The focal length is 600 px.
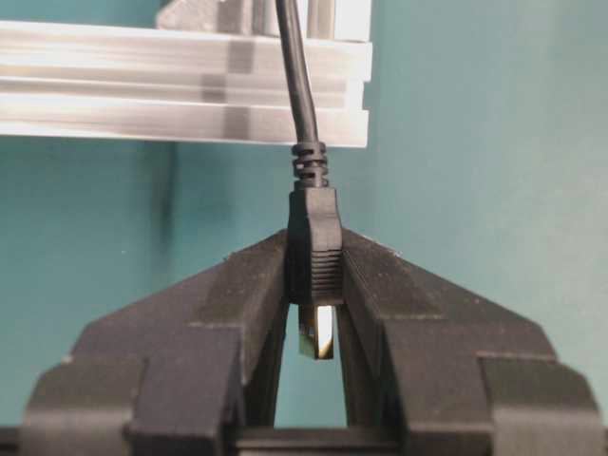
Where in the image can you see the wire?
(302, 85)

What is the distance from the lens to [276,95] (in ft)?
0.585

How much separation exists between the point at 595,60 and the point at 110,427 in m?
0.209

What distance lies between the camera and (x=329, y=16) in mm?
172

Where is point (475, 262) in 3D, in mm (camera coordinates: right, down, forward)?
(66, 14, 219)

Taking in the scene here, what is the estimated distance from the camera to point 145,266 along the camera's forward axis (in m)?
0.207

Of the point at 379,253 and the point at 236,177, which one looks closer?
the point at 379,253

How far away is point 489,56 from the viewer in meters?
0.208

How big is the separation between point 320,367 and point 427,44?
0.391 feet

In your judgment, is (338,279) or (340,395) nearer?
(338,279)

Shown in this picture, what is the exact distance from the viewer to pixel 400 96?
0.207m

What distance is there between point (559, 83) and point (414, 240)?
75 millimetres

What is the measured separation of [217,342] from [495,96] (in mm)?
164

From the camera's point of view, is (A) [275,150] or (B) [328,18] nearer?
(B) [328,18]

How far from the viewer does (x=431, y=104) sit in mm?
208

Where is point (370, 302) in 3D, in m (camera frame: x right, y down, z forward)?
(0.012, 0.012, 0.091)

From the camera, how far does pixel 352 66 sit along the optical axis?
0.178 metres

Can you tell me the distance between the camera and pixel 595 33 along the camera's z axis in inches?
8.33
